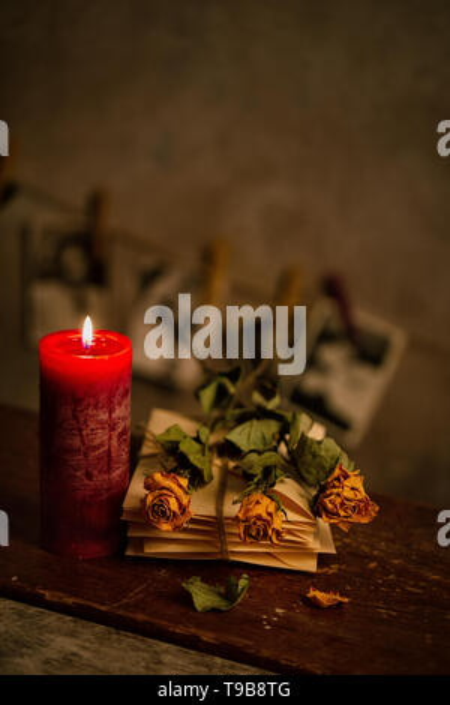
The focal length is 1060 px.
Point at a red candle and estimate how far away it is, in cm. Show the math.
Position in the image: (84, 440)
Edge pixels: (81, 557), (87, 320)
Size in the image = √((87 - 81)² + (557 - 320)²) = 237 px
Real size ≈ 17.8 cm
Depth = focal length × real size / size in the image = 1060 × 17.8 / 237 = 79.6 cm
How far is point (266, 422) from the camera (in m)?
0.86
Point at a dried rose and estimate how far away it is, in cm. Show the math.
Position in the image: (345, 500)
Edge pixels: (329, 477), (362, 522)
Size in the image = √((362 - 329)² + (522 - 477)²) = 56 px
Real size ≈ 4.1 cm
Depth = focal length × real size / size in the image = 1060 × 4.1 / 56 = 77.6 cm
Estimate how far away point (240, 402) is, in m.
0.90
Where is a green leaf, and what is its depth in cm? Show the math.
Position in the image: (216, 593)
Edge pixels: (191, 594), (248, 588)
Size in the image = √((248 - 191)² + (594 - 588)²) = 57 px
Real size ≈ 4.2 cm
Depth = focal length × real size / size in the image = 1060 × 4.2 / 57 = 78.1 cm
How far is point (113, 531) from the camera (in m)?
0.82
